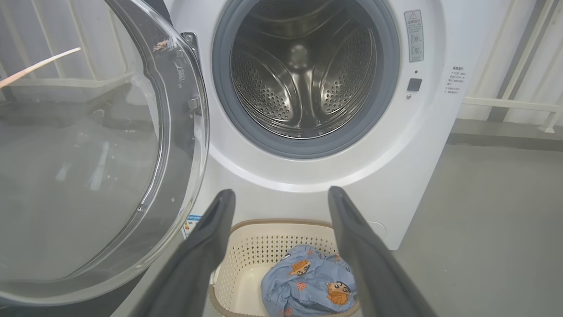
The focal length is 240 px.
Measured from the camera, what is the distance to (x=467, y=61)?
1.214ft

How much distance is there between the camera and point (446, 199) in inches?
33.25

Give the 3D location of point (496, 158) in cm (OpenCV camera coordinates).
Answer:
(107.3, 0.4, 112.3)

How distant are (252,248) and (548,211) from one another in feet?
3.486

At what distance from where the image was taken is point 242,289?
54.9cm

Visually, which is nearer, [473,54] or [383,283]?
[383,283]

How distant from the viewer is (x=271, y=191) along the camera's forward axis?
0.525m

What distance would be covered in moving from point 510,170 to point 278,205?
117.6 centimetres

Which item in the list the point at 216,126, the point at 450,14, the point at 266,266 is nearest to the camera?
the point at 450,14

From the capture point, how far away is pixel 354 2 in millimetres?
353

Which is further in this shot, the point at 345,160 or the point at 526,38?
the point at 526,38

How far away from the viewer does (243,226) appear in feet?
1.800

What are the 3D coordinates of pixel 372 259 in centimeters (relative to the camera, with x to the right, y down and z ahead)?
(2.7, 3.0, 7.0)

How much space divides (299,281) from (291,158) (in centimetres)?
24.0

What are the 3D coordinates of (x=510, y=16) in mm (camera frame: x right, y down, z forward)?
(1121, -698, 1054)

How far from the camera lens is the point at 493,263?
61.3cm

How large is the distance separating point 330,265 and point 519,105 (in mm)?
1603

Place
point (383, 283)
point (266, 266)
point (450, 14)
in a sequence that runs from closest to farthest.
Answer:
1. point (383, 283)
2. point (450, 14)
3. point (266, 266)

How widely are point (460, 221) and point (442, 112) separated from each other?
1.734 feet

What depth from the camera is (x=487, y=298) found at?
534 millimetres

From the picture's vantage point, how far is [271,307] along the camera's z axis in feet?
1.544

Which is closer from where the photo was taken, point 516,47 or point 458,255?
point 458,255

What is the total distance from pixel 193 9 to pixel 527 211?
1182 millimetres
